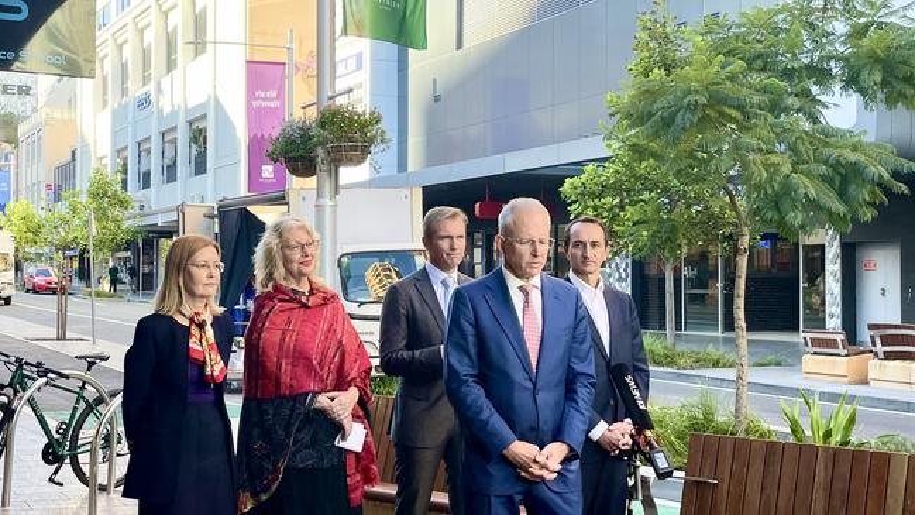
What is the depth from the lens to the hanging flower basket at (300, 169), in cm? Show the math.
Edges: (286, 169), (316, 168)
Physical size parallel to the image plane ≈ 33.6 cm
Size in pixels = sqrt((316 - 286)^2 + (169 - 168)^2) = 30 px
Focal length ≈ 1280 px
Depth = focal length * physical size / size in pixels = 1280 * 33.6 / 30 = 1433.6 cm
